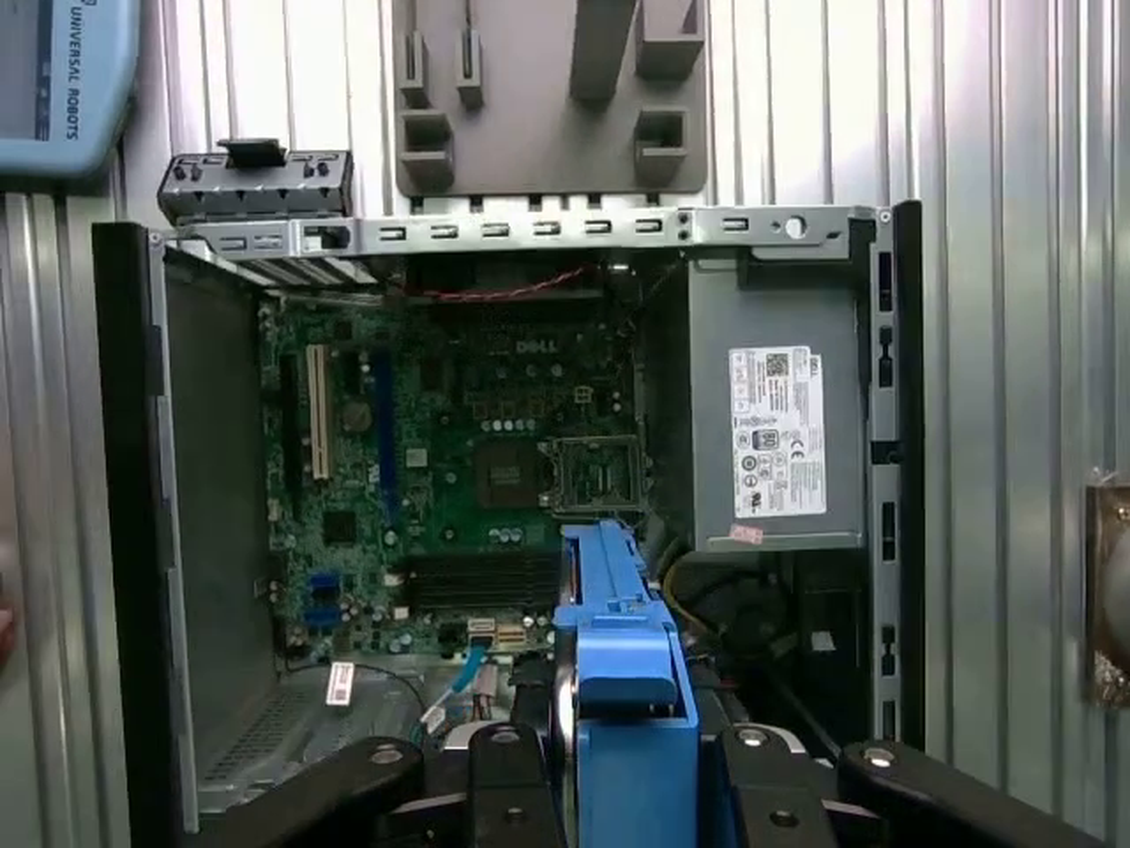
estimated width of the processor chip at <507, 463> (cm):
4.0
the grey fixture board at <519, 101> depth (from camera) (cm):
45.8
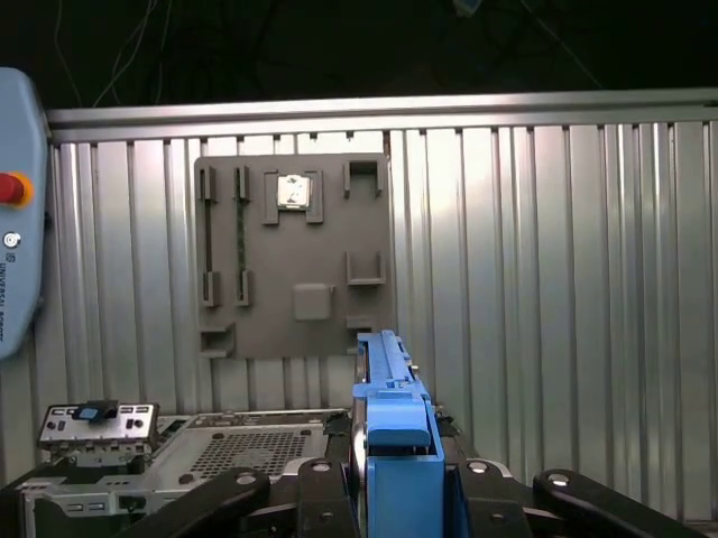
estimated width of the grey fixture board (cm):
20.4
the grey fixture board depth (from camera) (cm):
47.5
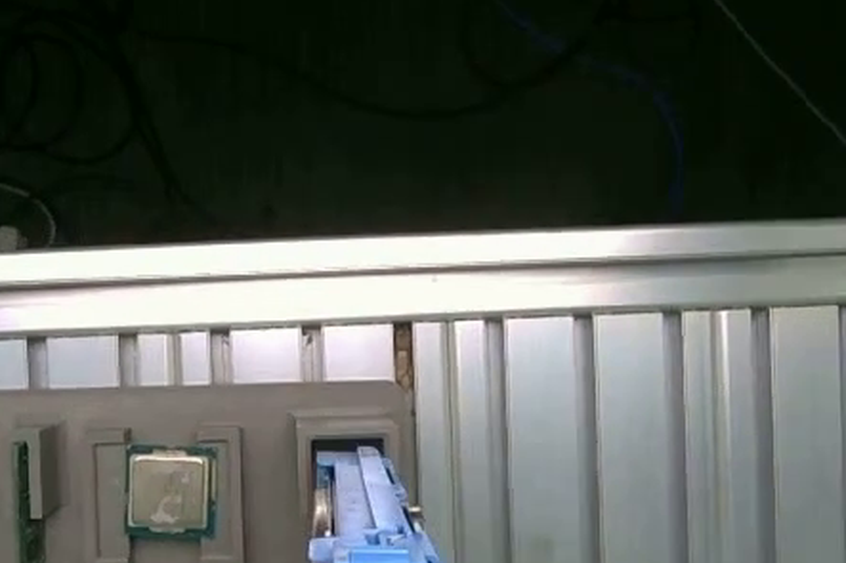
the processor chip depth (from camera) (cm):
30.7
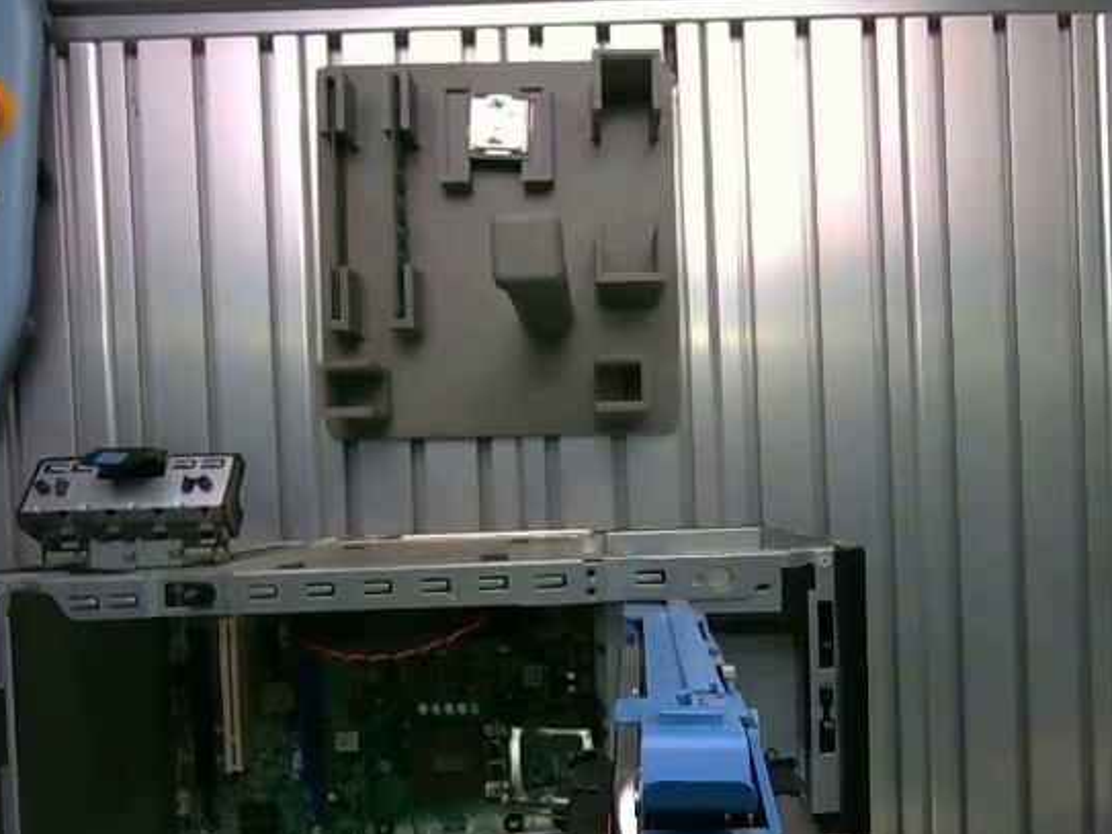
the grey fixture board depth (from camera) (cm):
47.1
